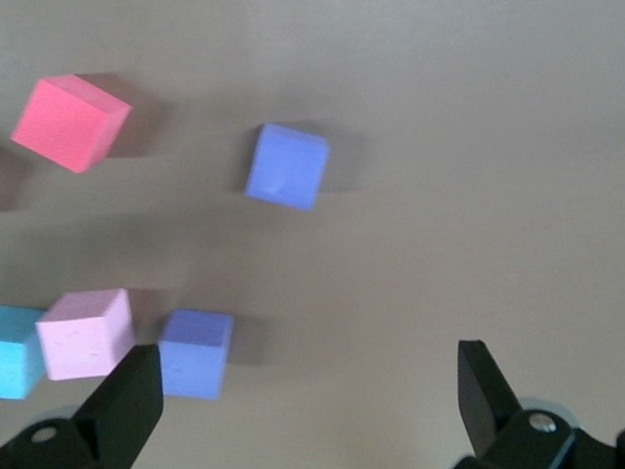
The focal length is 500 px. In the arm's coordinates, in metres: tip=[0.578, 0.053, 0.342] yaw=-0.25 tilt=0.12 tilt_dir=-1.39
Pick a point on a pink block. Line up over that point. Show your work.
Pink block: at (70, 124)
Going straight down, the gripper lands at: (311, 163)
Offset right in the picture ~ -0.202 m
Offset up in the picture ~ 0.039 m
Picture right, in the arm's axes = (cos(yaw), sin(yaw)) = (cos(-0.25), sin(-0.25)) = (0.969, -0.247)
Picture up, in the arm's axes = (-sin(yaw), cos(yaw)) = (0.247, 0.969)
Move = offset right * picture right + offset up * picture up = -0.202 * (0.969, -0.247) + 0.039 * (0.247, 0.969) = (-0.186, 0.088) m
New position = tip + move = (0.578, 0.053) + (-0.186, 0.088) = (0.392, 0.141) m
Distance to move = sqrt((-0.186)**2 + 0.088**2) = 0.206 m
Lined up before moving (within 0.02 m)? 0.206 >= 0.02, so no
